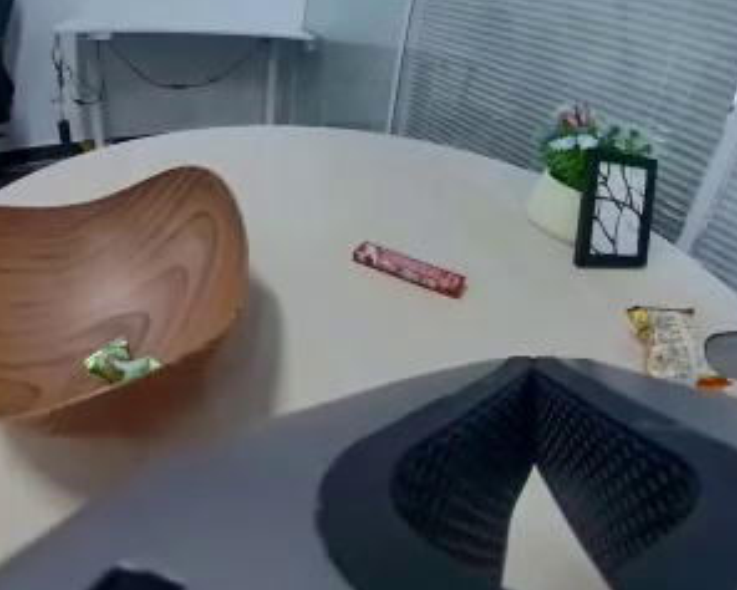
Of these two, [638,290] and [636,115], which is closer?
[638,290]

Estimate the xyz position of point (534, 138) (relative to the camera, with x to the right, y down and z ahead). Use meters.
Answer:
(0.386, -0.375, 0.796)

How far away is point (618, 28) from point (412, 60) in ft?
2.487

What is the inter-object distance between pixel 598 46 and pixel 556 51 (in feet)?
0.372

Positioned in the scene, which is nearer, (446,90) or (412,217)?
(412,217)

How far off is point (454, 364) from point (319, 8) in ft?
6.374

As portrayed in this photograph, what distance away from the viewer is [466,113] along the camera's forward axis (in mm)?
974

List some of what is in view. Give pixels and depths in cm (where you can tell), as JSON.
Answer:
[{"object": "packet", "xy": [668, 342], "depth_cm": 26.8}, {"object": "bar", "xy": [409, 267], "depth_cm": 38.7}, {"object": "sweet", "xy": [115, 357]}, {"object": "bowl", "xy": [78, 277]}]

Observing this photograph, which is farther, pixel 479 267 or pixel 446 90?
pixel 446 90

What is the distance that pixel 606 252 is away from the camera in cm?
40.9

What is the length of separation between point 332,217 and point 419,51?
92.7 cm

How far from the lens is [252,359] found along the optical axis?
310 millimetres

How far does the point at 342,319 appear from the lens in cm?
34.8

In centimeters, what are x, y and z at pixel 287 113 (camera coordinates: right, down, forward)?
(-52.5, -100.6, 212.6)

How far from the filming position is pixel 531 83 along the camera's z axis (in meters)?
0.743

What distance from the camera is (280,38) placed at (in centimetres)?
180.0

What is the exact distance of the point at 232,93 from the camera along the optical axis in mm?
1925

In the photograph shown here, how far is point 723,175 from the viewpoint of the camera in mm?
432
